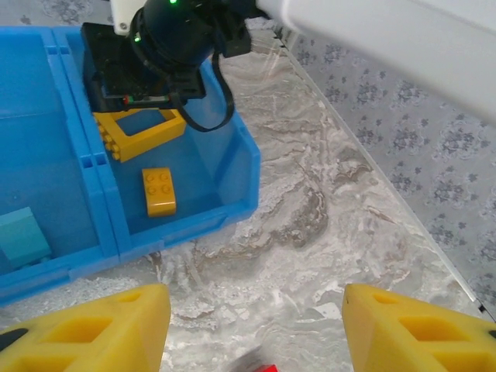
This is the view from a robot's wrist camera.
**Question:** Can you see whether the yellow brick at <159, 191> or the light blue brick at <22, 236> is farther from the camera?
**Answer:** the yellow brick

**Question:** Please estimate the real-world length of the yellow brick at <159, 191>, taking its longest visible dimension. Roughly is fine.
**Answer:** 6 cm

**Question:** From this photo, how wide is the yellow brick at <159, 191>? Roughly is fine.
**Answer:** 3 cm

